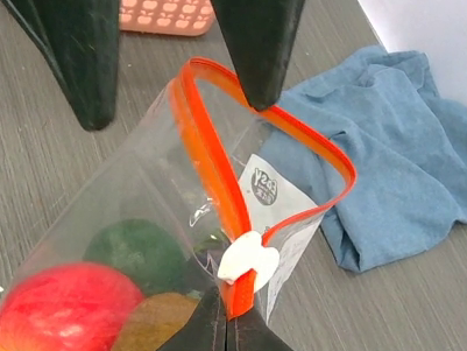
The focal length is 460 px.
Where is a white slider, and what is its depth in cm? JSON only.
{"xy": [248, 261], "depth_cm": 12.0}
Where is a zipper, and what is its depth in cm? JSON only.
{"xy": [211, 156], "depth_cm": 14.4}
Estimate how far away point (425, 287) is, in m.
0.531
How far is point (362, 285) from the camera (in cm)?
49.5
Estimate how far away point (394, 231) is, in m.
0.518
